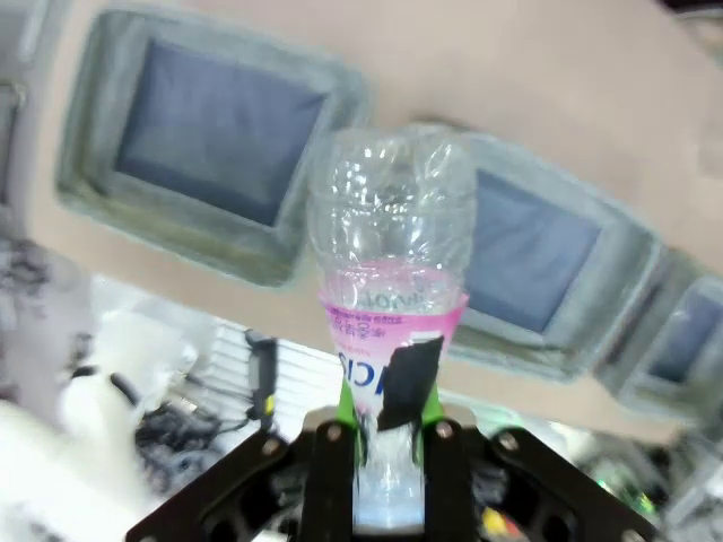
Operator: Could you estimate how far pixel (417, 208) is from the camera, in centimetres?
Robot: The estimated depth of pixel (417, 208) from the camera is 10.4 cm.
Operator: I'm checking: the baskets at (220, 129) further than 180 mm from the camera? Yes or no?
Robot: Yes.
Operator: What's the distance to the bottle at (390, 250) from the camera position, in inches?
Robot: The range from the camera to the bottle at (390, 250) is 4.2 in.
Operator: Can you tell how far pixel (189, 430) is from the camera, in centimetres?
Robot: The camera is separated from pixel (189, 430) by 73.9 cm.
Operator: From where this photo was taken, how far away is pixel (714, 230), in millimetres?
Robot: From the lens, pixel (714, 230) is about 454 mm away.
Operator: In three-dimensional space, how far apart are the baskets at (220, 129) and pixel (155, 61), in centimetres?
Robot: The segment joining the baskets at (220, 129) and pixel (155, 61) has a length of 11.1 cm.
